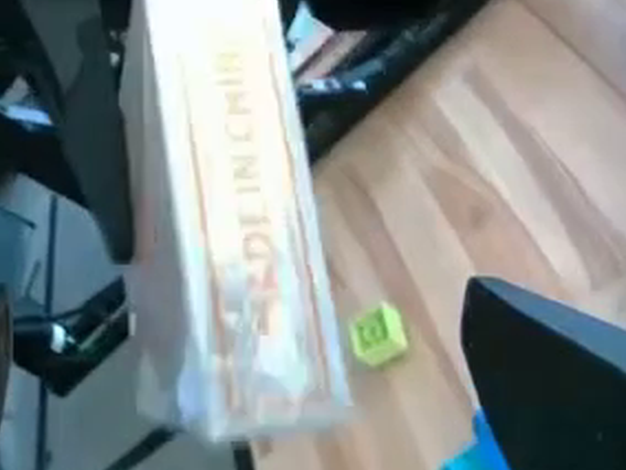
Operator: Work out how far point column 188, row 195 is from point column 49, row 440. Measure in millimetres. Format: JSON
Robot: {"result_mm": 2778}
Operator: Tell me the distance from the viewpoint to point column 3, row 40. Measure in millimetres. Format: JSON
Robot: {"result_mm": 163}
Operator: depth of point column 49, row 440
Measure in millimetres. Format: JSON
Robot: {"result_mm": 2580}
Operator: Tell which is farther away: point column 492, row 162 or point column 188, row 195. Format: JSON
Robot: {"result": "point column 492, row 162"}
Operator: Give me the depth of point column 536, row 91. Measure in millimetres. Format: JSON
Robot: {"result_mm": 555}
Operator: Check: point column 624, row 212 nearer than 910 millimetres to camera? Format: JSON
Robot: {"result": true}
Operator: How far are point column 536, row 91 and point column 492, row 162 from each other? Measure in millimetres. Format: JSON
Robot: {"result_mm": 60}
